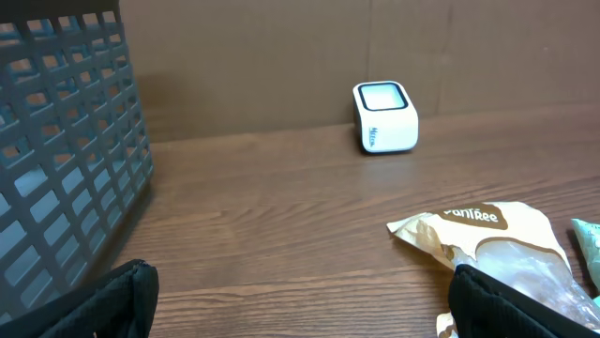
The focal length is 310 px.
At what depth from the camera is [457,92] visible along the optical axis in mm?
609

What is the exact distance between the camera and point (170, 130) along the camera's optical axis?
61.6 centimetres

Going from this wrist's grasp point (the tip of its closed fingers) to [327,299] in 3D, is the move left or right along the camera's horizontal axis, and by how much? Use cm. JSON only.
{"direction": "right", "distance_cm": 2.5}

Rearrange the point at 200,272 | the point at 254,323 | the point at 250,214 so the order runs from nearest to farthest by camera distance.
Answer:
the point at 254,323 → the point at 200,272 → the point at 250,214

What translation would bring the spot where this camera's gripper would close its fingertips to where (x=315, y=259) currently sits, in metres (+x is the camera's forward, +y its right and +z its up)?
(0.222, 0.016, -0.060)

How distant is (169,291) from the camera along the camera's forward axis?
0.295m

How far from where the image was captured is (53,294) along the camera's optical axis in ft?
0.758

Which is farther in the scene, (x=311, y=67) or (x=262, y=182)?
(x=311, y=67)

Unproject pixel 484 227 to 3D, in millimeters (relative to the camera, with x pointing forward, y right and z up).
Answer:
(279, 169, -53)

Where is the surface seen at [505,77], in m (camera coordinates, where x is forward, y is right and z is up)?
(0.599, 0.407, 0.183)

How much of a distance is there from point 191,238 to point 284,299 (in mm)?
144

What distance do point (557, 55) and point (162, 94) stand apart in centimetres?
76.6

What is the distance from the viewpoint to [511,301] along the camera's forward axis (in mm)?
70

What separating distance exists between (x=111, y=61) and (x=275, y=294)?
11.78 inches

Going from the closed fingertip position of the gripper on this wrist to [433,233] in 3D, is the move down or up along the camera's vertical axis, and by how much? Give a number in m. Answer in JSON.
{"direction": "down", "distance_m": 0.021}

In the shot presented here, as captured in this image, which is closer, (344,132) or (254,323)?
(254,323)

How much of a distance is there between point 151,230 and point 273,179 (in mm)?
177

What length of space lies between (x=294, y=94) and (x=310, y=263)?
372 millimetres

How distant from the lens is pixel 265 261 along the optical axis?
1.050ft

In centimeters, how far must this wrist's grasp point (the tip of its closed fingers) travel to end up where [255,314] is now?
20.0

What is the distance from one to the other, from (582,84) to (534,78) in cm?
10.8

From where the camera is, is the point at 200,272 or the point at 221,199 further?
the point at 221,199

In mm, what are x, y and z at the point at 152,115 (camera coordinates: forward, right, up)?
(599, -294, 108)

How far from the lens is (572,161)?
1.442ft

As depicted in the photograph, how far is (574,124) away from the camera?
0.545 meters

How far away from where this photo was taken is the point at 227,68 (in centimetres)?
56.5

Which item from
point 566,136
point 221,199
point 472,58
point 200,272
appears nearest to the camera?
point 200,272
